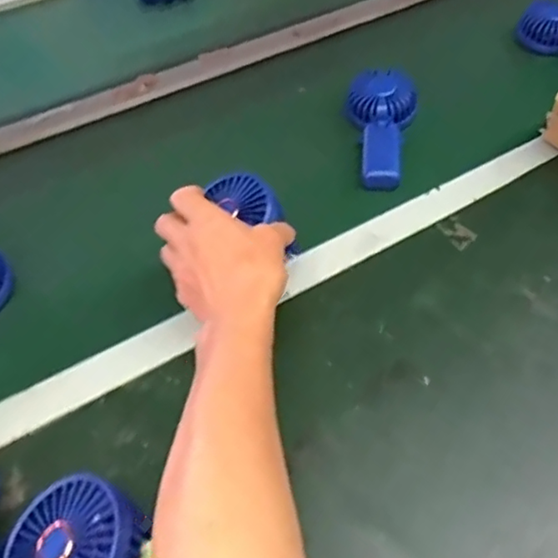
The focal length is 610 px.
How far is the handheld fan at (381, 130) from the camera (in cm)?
73.8
